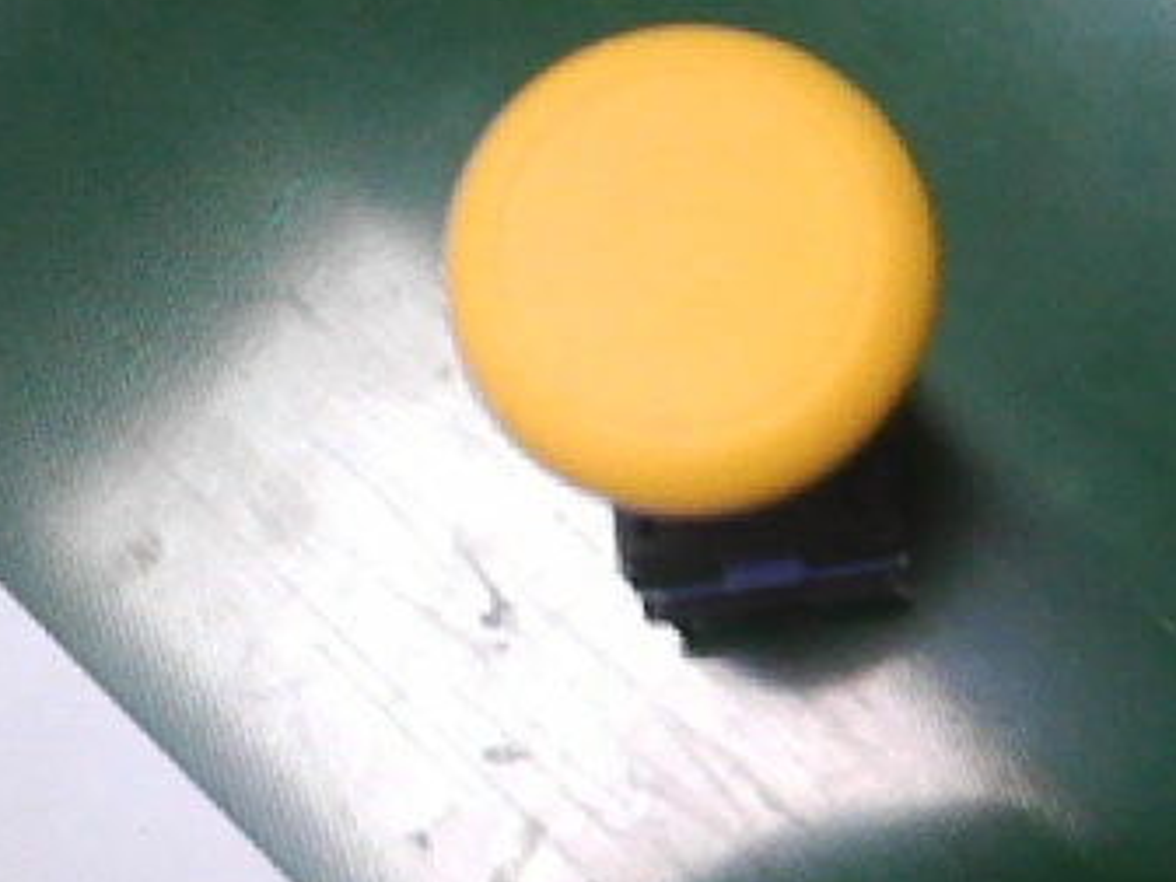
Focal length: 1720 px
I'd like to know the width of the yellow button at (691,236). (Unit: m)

0.036

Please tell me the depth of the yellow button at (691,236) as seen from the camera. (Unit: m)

0.125

